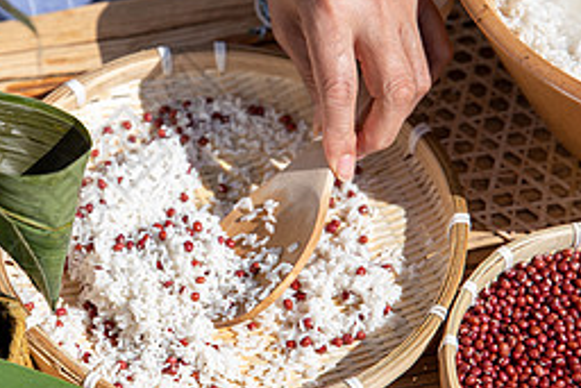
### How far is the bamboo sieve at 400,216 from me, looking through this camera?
76.4 centimeters

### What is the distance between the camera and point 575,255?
72.4 centimeters

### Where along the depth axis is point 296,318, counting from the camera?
72.3 centimeters

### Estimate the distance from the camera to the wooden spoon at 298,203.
75.0 centimeters

